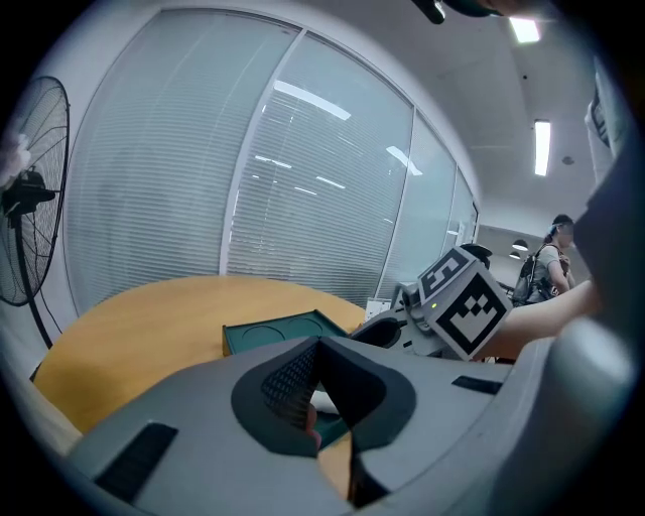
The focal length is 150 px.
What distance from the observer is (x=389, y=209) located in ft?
3.540

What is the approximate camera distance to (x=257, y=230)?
2.281 ft

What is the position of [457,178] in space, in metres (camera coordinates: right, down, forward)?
(1.891, -1.122, 1.587)

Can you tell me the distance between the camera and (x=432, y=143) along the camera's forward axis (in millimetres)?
1186

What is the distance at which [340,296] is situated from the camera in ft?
3.468

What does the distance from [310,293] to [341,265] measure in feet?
1.204

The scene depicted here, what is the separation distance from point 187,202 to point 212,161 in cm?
20.6

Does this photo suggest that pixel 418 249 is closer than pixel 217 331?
No

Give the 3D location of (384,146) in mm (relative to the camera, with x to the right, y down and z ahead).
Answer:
(445, -811, 914)

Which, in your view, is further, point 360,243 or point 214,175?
point 360,243

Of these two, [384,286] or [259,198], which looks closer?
[259,198]

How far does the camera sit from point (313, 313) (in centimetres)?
40.8

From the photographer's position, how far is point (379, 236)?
3.588ft

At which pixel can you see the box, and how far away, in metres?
(278,332), 0.301 metres

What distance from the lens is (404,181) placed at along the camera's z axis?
3.580 feet

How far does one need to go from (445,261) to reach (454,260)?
0.54 inches

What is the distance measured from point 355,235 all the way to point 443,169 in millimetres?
1564

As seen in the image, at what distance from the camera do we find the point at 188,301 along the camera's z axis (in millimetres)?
377

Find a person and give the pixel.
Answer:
(555, 265)
